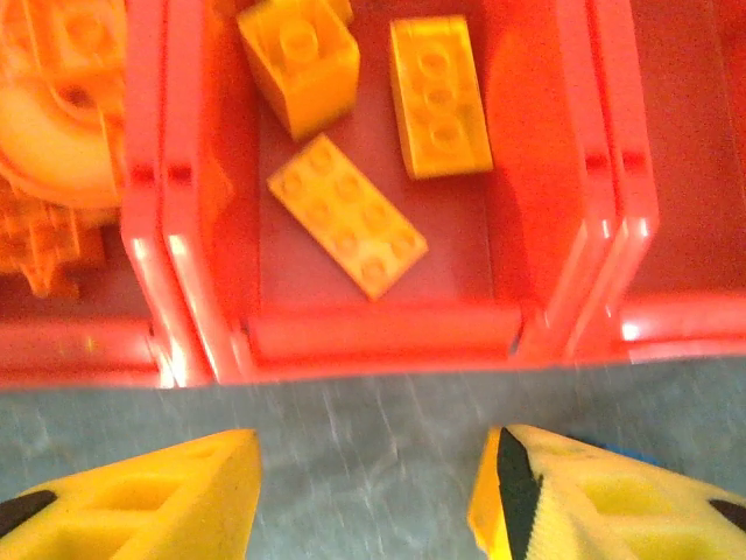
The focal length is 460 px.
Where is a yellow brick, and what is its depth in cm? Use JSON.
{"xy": [330, 197], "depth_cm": 18.6}
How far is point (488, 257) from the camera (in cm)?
19.7
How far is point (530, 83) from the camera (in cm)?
14.9
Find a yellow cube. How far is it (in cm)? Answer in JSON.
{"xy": [301, 49], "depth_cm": 16.2}
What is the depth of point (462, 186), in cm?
20.1
